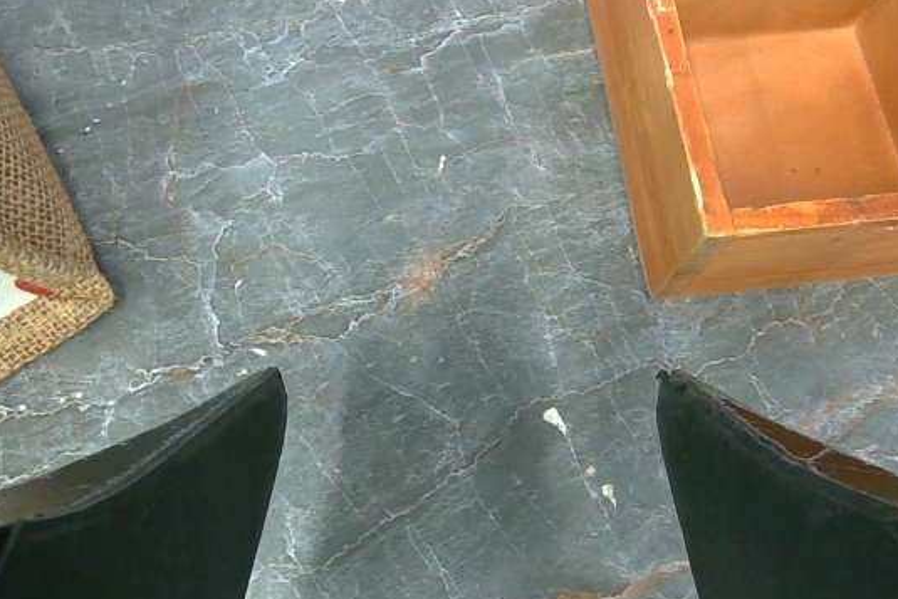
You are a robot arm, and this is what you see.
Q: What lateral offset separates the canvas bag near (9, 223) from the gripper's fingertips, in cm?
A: 11.1 to the left
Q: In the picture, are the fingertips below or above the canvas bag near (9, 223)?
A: below
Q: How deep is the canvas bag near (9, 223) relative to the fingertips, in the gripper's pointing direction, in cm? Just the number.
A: 3.5
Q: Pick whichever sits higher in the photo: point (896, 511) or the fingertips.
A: the fingertips
